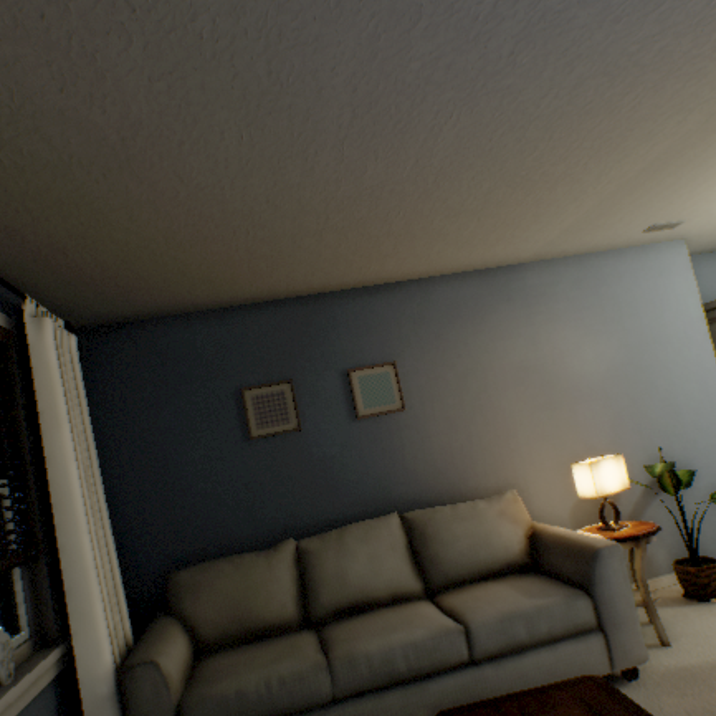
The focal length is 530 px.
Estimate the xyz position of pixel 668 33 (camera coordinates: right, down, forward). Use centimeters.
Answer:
(99, -102, 182)

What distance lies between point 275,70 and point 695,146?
7.11 ft

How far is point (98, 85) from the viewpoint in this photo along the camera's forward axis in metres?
1.48

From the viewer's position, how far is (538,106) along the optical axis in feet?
6.75

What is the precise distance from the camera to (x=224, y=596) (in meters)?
2.79

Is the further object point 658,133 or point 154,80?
point 658,133

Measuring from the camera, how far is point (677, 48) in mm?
1902

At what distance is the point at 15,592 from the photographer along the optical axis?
84.4 inches

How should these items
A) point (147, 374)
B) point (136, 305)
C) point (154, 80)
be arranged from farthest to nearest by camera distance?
point (147, 374)
point (136, 305)
point (154, 80)

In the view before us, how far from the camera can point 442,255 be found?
3.48 m

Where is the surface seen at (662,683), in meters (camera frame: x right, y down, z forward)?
(1.47, 1.59, 2.48)

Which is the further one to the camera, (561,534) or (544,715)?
(561,534)

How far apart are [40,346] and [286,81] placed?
1652 mm

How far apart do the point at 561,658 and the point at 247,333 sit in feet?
8.57

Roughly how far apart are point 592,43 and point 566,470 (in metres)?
2.79

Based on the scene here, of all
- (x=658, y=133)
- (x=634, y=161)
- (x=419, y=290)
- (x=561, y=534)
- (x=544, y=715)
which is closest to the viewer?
(x=544, y=715)

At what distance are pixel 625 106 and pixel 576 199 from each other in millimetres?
857

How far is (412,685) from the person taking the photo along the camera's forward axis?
92.0 inches

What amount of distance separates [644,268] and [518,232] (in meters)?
1.49

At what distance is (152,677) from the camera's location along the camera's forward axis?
214 cm

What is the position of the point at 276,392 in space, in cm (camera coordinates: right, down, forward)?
(-55, 25, 352)

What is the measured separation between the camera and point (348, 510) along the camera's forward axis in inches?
136
